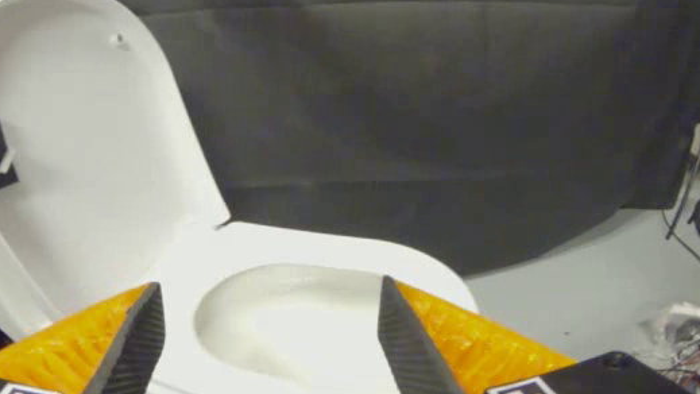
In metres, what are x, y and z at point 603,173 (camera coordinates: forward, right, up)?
(0.835, 0.544, 0.031)

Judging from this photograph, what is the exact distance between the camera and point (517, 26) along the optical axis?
0.655m

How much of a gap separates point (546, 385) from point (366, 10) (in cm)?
67.5

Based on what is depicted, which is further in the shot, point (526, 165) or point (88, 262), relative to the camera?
point (526, 165)

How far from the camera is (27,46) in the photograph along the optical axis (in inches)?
12.42

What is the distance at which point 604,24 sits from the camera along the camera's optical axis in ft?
2.142

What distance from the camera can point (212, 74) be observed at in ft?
2.255

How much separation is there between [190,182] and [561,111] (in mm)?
655

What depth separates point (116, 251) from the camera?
46.8 cm

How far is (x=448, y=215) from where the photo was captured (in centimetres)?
85.6

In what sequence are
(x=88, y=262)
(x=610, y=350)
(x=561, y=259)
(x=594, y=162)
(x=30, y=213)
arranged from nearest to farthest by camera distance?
1. (x=30, y=213)
2. (x=88, y=262)
3. (x=610, y=350)
4. (x=594, y=162)
5. (x=561, y=259)

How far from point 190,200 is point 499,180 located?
1.832ft

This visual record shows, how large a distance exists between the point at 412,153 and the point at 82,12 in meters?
0.583

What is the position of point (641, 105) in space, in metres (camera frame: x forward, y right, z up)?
(0.750, 0.610, 0.175)

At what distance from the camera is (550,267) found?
0.909 metres

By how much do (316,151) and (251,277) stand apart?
0.345 meters

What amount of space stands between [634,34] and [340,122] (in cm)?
60.7

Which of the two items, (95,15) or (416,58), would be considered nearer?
(95,15)

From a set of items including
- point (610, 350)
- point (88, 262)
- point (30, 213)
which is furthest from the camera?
point (610, 350)

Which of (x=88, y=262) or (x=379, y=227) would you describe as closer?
(x=88, y=262)

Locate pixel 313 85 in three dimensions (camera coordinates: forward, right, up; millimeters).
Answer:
(704, -58, 209)

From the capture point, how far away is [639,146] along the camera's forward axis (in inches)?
31.71

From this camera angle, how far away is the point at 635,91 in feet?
2.399
